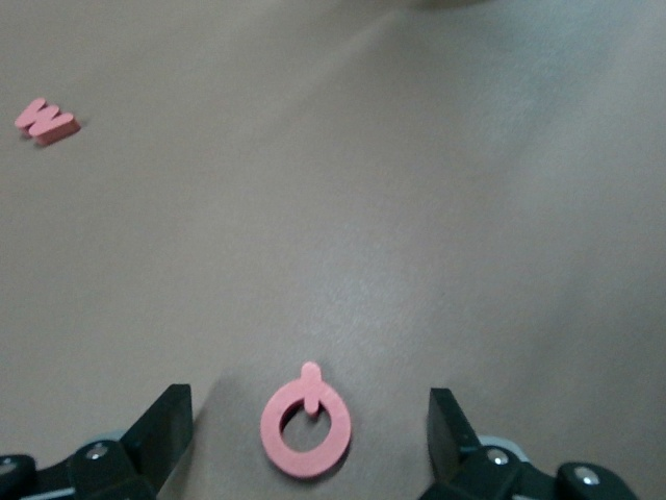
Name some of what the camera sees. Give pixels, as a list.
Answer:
- pink ring-shaped letter [306, 429]

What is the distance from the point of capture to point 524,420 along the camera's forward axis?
0.14 m

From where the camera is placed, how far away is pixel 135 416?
153 mm

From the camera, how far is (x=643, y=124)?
0.22 meters

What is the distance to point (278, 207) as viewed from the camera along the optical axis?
0.666 ft

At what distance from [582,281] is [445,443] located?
0.10 m

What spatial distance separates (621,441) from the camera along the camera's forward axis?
14.0cm

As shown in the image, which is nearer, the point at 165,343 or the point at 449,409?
the point at 449,409

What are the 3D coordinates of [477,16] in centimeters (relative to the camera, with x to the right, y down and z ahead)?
(10.0, -16.9, 28.3)

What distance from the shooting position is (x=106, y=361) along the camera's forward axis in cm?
16.5

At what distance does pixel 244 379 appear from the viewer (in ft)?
0.52

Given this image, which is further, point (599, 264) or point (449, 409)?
point (599, 264)

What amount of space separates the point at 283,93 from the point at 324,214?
0.10 meters

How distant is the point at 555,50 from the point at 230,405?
283 millimetres

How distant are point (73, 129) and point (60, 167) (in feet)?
0.09

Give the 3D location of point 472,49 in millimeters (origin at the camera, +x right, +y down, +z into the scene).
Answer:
(90, -135, 263)

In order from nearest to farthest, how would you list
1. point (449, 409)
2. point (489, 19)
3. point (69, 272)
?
point (449, 409)
point (69, 272)
point (489, 19)

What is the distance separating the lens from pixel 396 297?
0.17m
